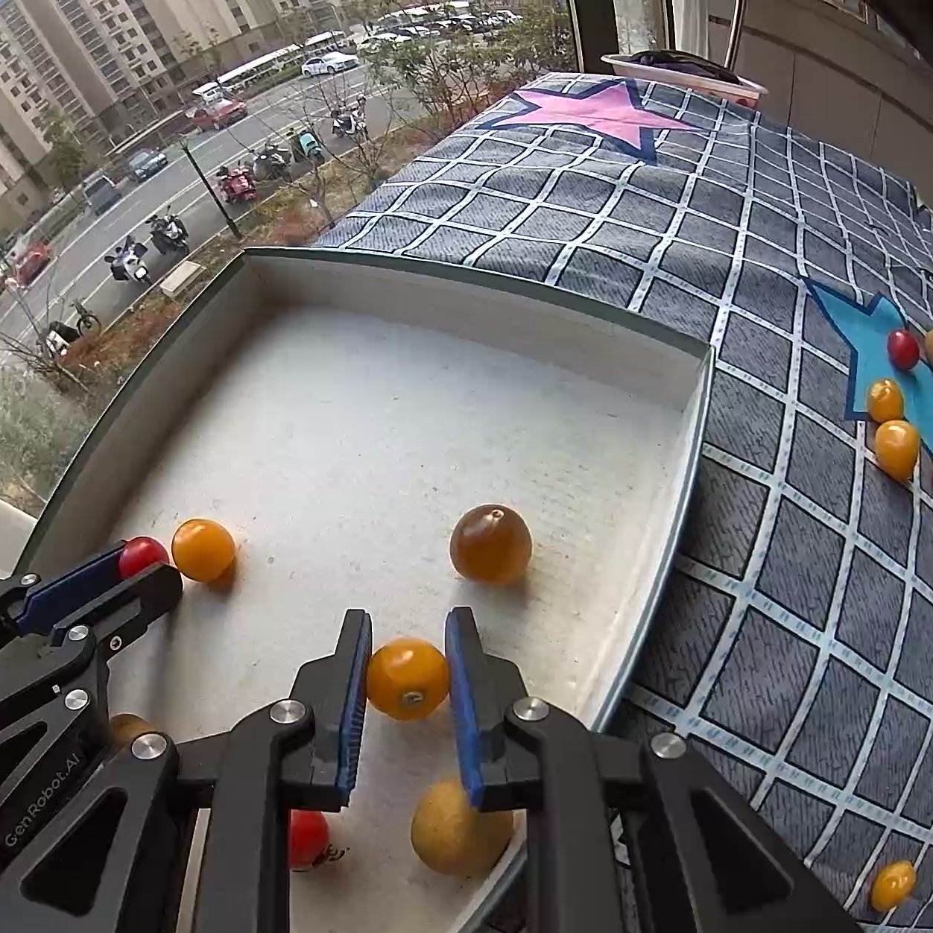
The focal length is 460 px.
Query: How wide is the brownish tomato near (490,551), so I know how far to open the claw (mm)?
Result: Something like 23mm.
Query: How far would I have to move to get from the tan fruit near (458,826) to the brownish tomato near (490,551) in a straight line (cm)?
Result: Just about 7.1cm.
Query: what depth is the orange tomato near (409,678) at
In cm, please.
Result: Estimated at 10.3cm.
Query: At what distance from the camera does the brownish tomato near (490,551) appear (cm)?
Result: The camera is 12.0cm from the brownish tomato near (490,551).
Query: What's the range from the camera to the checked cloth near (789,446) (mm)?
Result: About 125mm.
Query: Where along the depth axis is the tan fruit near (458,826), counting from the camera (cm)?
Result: Close to 8.8cm.
